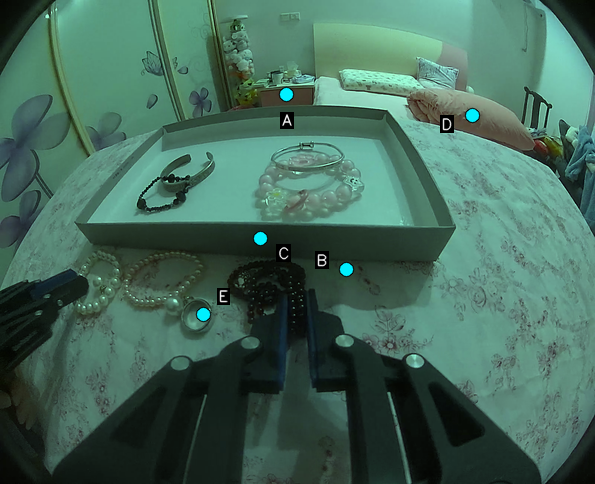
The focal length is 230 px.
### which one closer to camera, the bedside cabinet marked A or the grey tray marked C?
the grey tray

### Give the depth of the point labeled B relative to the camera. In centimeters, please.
roughly 14.0 cm

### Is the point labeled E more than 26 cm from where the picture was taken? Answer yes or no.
no

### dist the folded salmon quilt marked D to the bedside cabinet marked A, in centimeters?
roughly 138.9 cm

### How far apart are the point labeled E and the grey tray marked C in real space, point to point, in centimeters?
roughly 5.8 cm

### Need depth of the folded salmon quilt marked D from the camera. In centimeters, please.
roughly 70.9 cm

